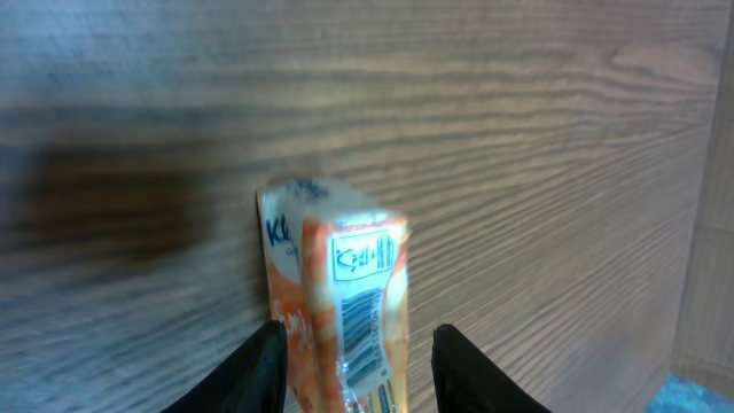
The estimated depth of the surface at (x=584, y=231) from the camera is 0.27 m.
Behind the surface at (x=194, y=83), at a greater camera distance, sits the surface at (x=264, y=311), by 0.03 m.
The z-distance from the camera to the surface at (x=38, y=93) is 0.09 m.
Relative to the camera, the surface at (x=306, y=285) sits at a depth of 0.09 m.
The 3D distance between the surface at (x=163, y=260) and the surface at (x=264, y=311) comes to 0.04 m.
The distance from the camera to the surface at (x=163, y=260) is 0.11 m.
